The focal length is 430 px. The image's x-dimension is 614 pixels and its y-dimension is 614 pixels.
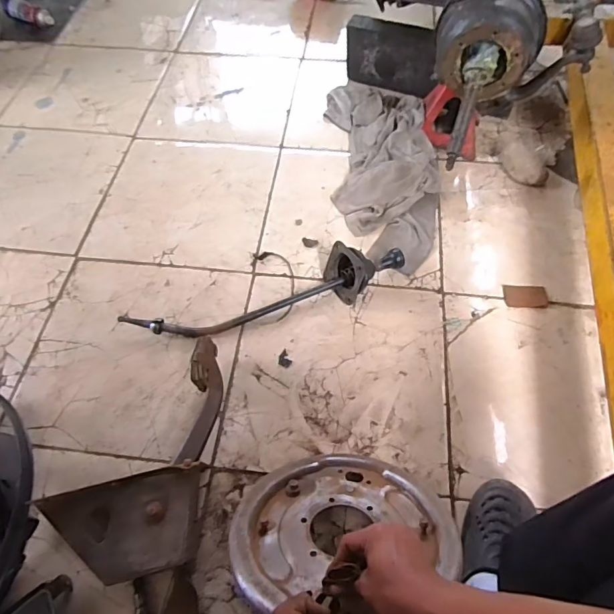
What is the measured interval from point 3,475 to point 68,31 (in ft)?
3.926

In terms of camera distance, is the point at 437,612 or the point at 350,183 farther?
the point at 350,183

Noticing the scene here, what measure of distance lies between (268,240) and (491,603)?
29.29 inches

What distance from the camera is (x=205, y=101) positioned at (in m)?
1.137

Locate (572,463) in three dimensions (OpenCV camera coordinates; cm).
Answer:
(43.9, 25.9, 71.7)

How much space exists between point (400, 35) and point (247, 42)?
46.1 centimetres

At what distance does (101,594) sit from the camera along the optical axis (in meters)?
0.612

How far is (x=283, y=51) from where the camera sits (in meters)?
1.253

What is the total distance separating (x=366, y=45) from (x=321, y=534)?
43.44 inches

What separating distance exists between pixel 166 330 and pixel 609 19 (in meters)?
1.281

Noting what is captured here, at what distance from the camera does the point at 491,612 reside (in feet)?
1.163

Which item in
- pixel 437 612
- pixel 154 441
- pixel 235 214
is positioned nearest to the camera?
pixel 437 612

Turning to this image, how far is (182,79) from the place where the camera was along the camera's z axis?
1.175m

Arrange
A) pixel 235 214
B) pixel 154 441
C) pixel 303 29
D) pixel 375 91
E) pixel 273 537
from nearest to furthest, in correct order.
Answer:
pixel 273 537, pixel 154 441, pixel 235 214, pixel 375 91, pixel 303 29

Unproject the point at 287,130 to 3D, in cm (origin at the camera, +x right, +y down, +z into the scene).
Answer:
(-4.8, -44.7, 110.3)

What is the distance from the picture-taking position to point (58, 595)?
600 mm

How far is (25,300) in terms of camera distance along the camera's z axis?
85.4 centimetres

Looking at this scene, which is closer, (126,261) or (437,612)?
(437,612)

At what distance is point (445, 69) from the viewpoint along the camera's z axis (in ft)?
2.645

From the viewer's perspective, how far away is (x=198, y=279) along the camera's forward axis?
90.0 centimetres

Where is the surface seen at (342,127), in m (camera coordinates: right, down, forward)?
(0.091, -0.455, 1.101)

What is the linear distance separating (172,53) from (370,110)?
0.604 meters

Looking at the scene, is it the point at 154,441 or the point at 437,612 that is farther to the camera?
the point at 154,441
